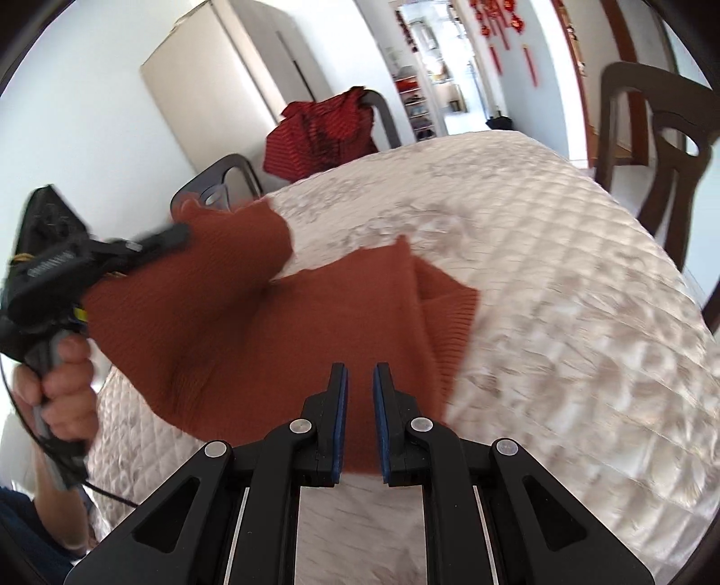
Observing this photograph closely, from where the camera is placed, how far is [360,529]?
103 millimetres

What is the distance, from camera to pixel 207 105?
2.789 feet

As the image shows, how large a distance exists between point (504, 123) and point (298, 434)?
10.894 feet

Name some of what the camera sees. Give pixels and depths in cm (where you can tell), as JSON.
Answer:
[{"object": "dark wooden chair", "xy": [664, 166]}, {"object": "grey chair", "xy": [216, 180], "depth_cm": 78.9}, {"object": "quilted white table cover", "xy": [563, 279], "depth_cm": 15.5}, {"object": "red checked garment", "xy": [320, 131], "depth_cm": 72.1}, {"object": "rust-brown knitted garment", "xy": [279, 315]}]

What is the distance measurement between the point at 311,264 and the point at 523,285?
0.211 m

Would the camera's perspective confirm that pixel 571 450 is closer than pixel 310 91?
Yes

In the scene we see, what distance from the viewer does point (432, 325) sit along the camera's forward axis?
0.452 ft

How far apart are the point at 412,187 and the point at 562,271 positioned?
239mm

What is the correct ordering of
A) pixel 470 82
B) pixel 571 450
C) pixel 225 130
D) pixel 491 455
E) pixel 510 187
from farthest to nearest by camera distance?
pixel 470 82 → pixel 225 130 → pixel 510 187 → pixel 571 450 → pixel 491 455

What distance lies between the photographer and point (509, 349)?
142 millimetres

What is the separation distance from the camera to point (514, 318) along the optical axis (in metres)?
0.155

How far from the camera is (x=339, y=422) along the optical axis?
0.260 ft

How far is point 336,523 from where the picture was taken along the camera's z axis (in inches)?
4.30

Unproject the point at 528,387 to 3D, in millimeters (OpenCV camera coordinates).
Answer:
(90, 44, 122)

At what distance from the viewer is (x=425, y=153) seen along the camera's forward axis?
43.8cm

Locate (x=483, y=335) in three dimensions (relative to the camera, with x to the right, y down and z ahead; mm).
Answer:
(77, 19, 157)

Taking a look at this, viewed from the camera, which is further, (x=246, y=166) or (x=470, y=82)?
(x=470, y=82)

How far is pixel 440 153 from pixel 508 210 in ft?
0.818
